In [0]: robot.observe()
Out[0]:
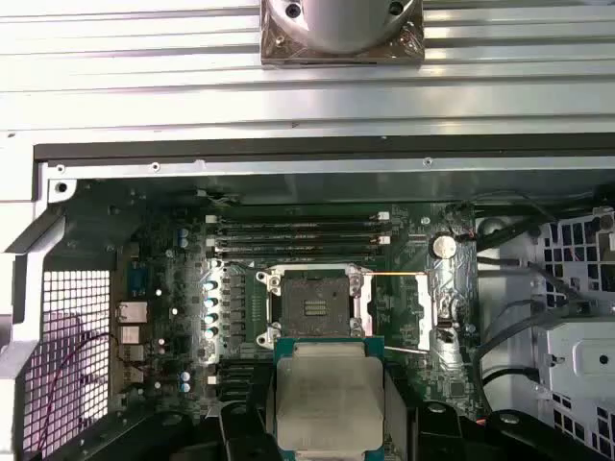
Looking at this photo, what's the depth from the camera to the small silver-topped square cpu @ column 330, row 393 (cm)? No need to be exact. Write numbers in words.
fifteen centimetres
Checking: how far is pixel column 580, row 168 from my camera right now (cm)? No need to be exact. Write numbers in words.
nineteen centimetres
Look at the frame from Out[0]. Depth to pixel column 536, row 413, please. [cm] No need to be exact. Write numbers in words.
thirty-four centimetres
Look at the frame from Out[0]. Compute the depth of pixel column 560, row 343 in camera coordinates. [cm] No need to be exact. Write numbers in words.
twenty-five centimetres
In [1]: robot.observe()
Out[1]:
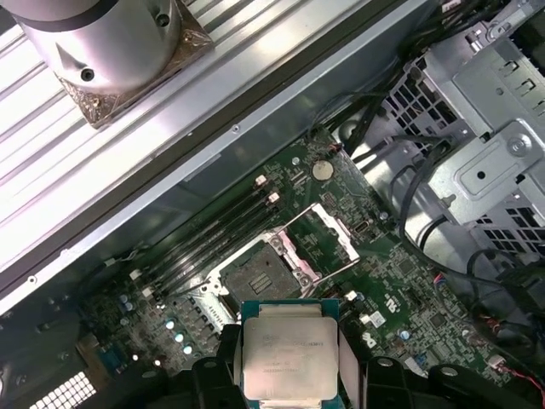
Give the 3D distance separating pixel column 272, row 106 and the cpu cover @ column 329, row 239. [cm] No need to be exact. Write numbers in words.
seventeen centimetres
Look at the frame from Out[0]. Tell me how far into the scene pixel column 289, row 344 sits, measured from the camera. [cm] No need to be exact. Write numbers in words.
sixteen centimetres
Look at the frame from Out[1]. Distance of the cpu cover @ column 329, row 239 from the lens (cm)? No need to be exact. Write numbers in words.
thirty-three centimetres
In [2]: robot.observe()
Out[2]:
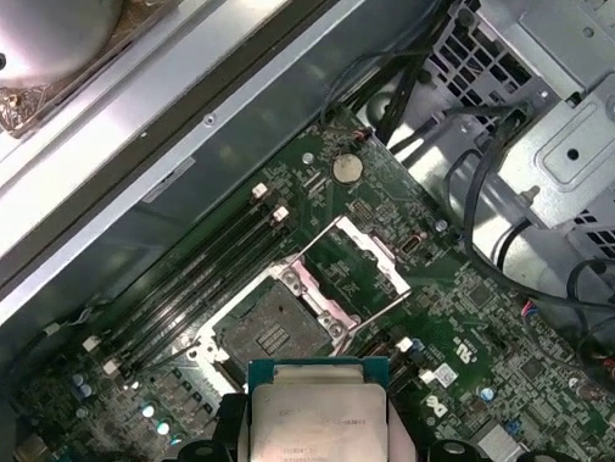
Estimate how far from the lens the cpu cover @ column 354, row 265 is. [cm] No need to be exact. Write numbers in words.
thirty-three centimetres
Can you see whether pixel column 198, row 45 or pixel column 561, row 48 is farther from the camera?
pixel column 198, row 45
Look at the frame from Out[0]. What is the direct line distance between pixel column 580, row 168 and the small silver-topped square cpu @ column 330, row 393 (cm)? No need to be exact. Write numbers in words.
sixteen centimetres
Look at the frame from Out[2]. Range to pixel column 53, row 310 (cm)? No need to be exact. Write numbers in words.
twenty-six centimetres
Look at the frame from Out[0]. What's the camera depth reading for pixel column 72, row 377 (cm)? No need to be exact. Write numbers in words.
twenty-five centimetres
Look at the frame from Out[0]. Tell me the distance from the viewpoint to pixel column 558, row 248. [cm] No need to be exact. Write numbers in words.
thirty-two centimetres
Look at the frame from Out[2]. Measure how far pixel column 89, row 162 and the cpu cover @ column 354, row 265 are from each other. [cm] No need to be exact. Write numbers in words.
twenty-one centimetres
